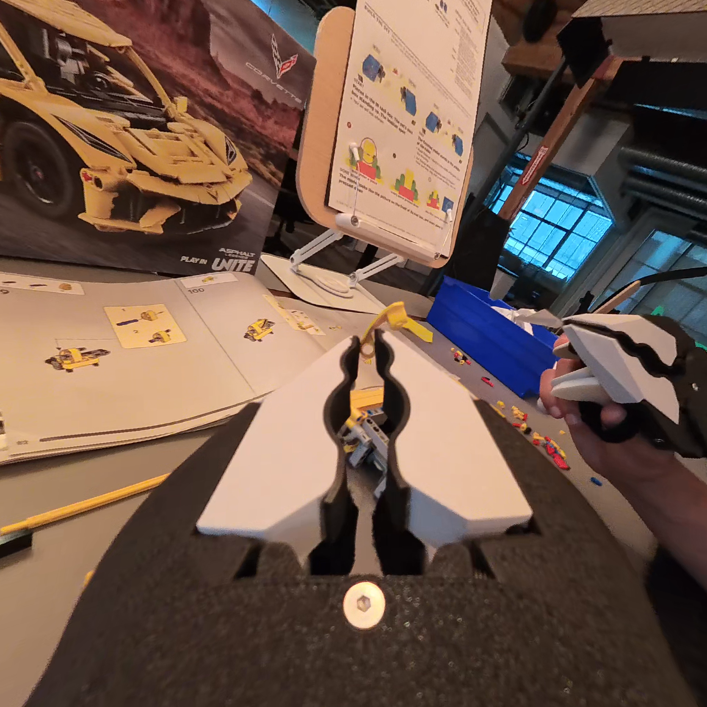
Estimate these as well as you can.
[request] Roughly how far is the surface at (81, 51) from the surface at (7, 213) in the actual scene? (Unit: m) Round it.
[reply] 0.13 m
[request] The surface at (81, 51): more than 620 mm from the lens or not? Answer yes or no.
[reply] No
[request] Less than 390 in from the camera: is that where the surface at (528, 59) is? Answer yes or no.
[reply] Yes
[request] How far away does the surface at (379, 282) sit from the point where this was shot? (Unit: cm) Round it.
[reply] 394 cm
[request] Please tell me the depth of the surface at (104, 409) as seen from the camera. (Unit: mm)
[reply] 212 mm
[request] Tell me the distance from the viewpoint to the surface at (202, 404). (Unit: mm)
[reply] 245 mm
